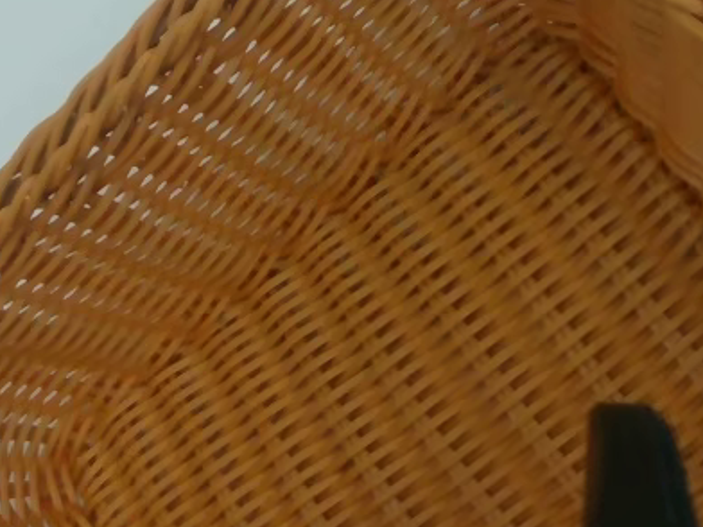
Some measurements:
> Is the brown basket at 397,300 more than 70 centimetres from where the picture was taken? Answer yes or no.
No.
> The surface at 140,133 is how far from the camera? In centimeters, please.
28.8 centimetres.
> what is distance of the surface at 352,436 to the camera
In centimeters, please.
32.5 centimetres.
